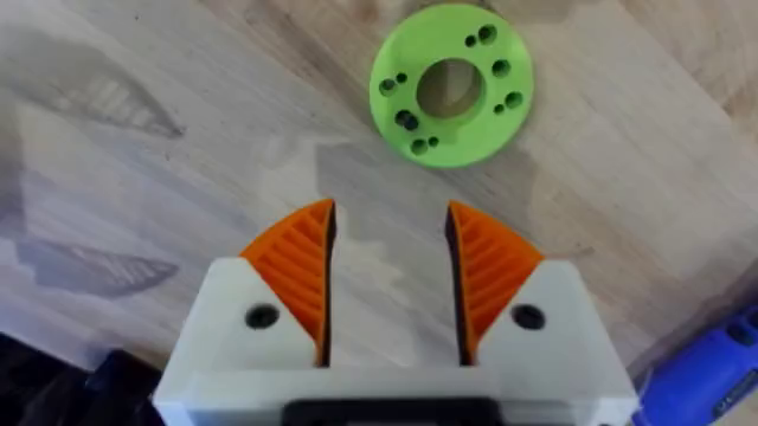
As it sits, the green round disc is 2.1 cm tall.
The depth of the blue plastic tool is 31.6 cm.
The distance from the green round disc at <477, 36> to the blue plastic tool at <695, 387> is 29.9 cm.
